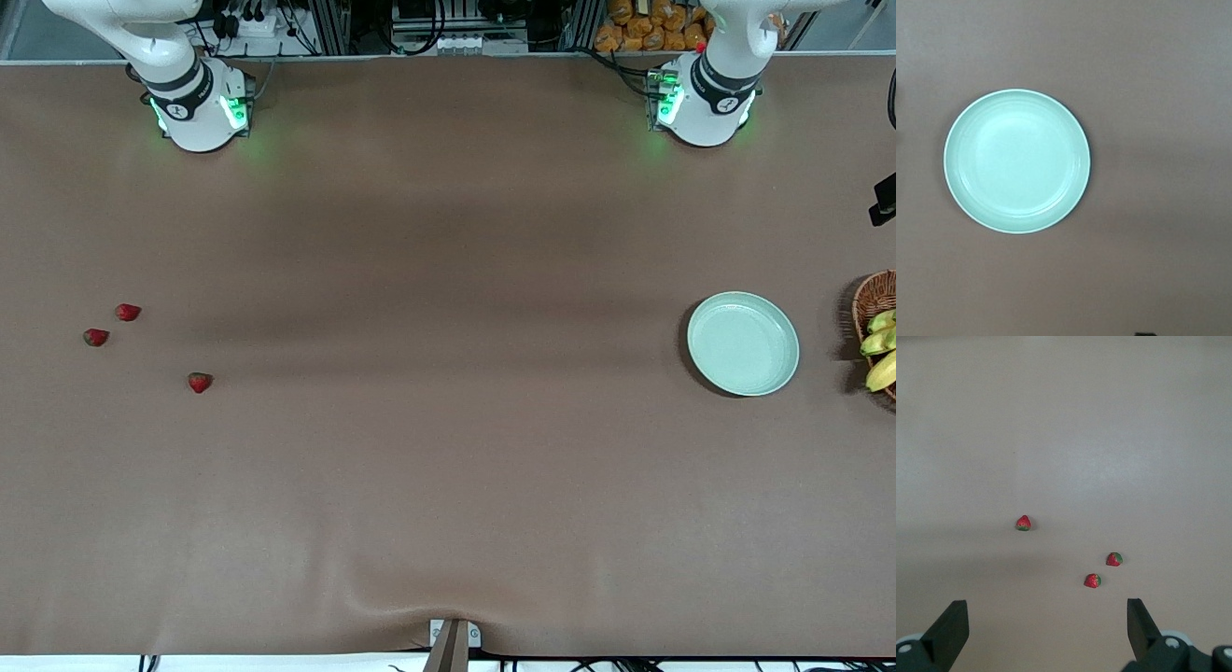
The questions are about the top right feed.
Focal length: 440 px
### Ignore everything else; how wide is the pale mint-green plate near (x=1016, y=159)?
It's about 20.0 cm across.

